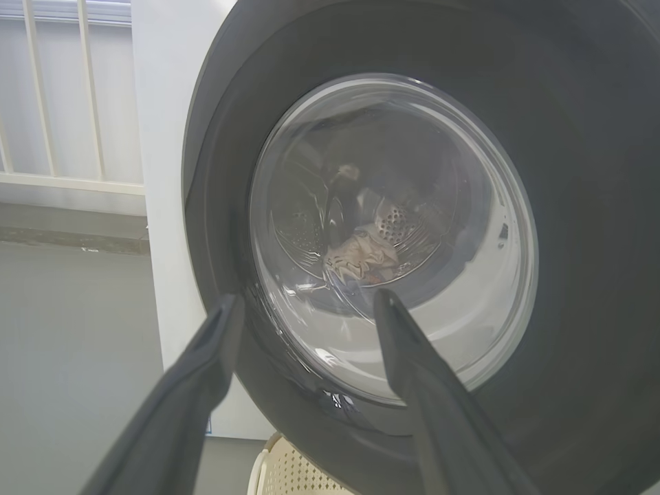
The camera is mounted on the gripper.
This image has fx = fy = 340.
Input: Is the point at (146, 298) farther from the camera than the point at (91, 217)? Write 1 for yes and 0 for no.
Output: 0
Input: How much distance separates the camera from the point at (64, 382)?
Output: 68.0 cm
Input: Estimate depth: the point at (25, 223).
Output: 121.1 cm
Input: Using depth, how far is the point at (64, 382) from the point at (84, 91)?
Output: 97.6 cm
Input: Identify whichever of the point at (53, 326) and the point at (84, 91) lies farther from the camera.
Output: the point at (84, 91)
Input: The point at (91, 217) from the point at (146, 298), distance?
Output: 58.3 cm
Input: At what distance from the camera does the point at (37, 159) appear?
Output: 120.0 cm
